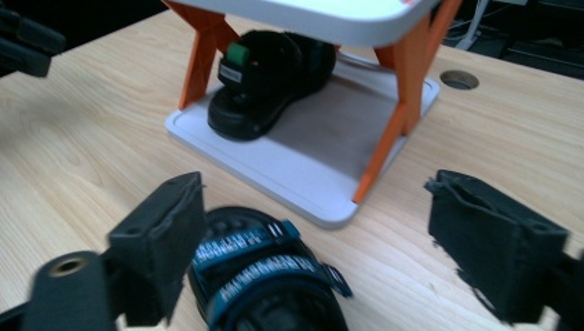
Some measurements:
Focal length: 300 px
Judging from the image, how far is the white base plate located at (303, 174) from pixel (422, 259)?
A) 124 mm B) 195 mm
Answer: A
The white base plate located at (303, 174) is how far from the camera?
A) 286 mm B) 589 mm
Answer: A
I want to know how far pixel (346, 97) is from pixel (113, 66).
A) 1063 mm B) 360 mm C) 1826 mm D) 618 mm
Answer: B
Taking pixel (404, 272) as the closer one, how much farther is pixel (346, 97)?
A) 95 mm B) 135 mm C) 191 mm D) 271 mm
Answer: B
